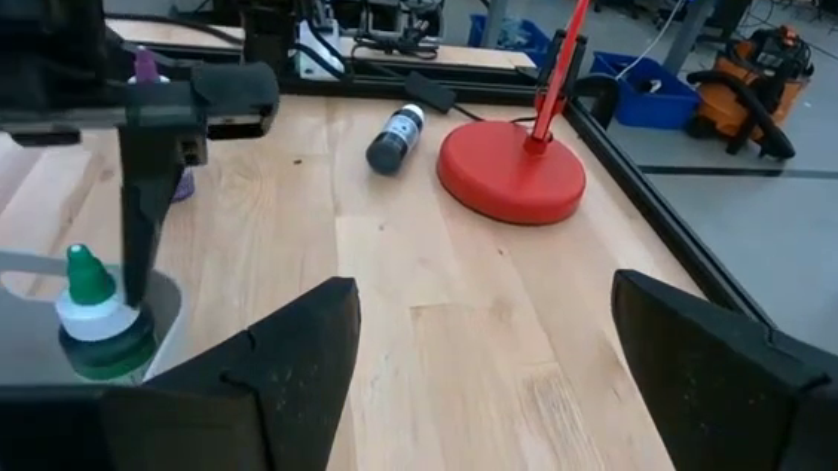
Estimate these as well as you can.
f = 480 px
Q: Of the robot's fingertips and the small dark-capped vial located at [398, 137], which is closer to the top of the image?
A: the small dark-capped vial located at [398, 137]
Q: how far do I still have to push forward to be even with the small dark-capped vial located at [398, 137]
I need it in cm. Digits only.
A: 34.5
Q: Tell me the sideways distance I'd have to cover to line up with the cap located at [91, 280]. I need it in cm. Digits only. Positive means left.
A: 14.4
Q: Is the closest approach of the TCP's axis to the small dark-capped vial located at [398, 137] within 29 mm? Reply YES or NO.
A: NO
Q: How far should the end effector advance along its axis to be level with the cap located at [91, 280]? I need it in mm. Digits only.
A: 63
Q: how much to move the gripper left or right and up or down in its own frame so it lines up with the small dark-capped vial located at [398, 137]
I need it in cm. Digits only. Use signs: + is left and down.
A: (5.1, 4.0)
